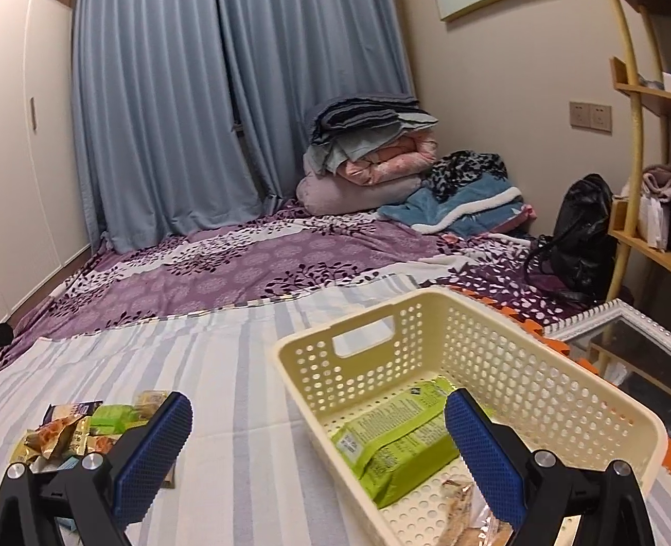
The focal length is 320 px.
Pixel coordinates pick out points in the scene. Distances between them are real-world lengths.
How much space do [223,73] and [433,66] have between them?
106.0cm

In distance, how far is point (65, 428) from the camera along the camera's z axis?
0.775 ft

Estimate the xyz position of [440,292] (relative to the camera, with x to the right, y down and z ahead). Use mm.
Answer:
(110, 19, 322)

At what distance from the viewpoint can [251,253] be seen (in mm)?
1109

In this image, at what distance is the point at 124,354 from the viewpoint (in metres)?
0.50

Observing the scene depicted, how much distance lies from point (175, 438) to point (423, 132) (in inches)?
56.65

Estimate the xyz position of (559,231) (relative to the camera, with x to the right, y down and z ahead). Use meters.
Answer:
(0.631, -0.133, 0.726)

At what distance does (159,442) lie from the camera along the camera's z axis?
0.07 m

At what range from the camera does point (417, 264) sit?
0.86 meters

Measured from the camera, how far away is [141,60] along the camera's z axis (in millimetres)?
1093

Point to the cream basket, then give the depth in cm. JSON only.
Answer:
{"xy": [423, 334], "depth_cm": 33.8}

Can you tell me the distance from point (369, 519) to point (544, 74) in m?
1.26

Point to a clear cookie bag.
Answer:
[464, 540]

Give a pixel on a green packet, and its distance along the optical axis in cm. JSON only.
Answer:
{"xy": [397, 447], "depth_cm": 21.9}

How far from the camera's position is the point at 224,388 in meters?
0.37

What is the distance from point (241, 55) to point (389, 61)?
78.4 cm

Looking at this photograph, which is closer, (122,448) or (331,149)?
(122,448)

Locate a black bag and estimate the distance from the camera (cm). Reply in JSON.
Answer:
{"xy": [577, 241], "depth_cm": 62.0}

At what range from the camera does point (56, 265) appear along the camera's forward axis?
1.00 metres

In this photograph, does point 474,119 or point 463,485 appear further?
point 474,119

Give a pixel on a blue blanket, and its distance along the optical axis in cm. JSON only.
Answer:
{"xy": [464, 205], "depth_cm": 109.2}

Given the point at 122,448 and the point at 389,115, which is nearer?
the point at 122,448

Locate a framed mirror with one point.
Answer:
(649,354)
